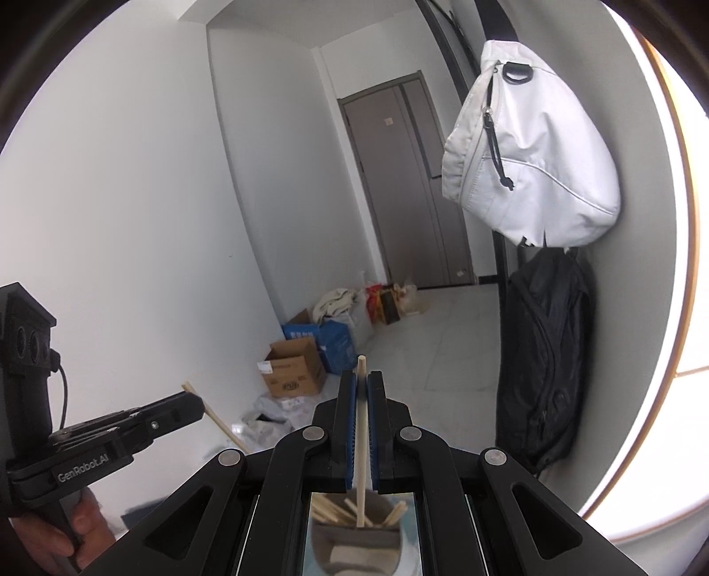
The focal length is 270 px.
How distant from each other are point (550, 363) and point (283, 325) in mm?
1367

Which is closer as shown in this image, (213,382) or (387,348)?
(213,382)

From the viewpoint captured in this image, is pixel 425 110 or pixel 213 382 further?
pixel 425 110

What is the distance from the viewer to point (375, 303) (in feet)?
6.726

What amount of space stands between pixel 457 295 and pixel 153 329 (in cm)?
213.4

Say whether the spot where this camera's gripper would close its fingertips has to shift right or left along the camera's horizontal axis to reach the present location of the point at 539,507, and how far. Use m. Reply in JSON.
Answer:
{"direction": "right", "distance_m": 0.045}

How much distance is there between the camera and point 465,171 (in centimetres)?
25.5

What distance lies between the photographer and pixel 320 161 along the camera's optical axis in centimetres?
193.4

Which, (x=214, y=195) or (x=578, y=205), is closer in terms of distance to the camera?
(x=578, y=205)

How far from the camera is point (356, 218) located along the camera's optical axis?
2406 mm

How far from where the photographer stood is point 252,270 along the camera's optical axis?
1.308 meters

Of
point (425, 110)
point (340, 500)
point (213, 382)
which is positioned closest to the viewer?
point (340, 500)

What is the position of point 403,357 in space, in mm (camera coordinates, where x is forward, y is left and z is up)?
(1580, -240, -297)

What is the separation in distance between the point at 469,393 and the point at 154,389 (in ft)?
4.386

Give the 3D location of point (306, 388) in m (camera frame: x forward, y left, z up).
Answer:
(1.225, 0.261, -0.379)

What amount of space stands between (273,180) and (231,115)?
0.510m

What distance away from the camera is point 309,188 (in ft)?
5.914

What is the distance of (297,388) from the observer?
1.229 metres

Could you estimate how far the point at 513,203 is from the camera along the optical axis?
26.4 cm

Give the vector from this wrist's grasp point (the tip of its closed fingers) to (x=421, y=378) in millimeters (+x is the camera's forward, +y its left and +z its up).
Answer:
(1228, -300, -328)

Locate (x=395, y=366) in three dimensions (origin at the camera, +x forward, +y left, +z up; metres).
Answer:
(1.526, -0.184, -0.337)

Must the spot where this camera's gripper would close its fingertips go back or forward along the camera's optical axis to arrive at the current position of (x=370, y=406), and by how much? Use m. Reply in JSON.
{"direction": "back", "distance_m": 0.031}

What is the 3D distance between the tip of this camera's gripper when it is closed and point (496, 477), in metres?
0.080

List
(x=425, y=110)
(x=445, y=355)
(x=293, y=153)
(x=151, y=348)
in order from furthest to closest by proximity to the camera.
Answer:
(x=425, y=110) → (x=293, y=153) → (x=445, y=355) → (x=151, y=348)

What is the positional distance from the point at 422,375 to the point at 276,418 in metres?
0.769

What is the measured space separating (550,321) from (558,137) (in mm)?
250

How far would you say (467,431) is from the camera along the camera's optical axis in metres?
0.942
